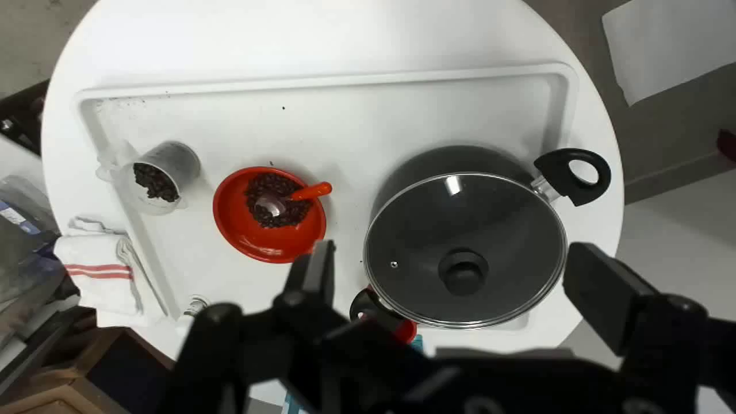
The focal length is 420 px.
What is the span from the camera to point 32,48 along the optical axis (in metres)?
1.350

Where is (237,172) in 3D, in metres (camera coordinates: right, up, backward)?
(-0.179, 0.049, -0.582)

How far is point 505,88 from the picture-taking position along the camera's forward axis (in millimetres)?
524

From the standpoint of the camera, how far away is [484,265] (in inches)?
20.31

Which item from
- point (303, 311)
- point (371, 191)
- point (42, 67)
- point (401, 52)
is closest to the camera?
point (303, 311)

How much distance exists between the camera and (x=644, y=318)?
0.345 feet

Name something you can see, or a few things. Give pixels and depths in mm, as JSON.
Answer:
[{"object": "red-orange handle", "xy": [310, 191], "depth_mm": 556}]

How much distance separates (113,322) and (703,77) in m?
1.745

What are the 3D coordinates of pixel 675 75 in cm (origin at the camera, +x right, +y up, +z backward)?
(92.8, 39.9, -127.2)

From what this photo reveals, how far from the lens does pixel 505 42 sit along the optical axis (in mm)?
496

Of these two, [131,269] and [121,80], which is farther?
[131,269]

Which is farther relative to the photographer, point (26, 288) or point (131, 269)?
point (26, 288)

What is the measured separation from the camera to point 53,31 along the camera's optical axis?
131.0 cm

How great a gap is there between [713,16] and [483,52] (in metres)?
1.107

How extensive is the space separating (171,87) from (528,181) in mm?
471

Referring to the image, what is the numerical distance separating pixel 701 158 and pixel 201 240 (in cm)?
165.0

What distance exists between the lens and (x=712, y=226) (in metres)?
1.247

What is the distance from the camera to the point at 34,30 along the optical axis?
1317 mm
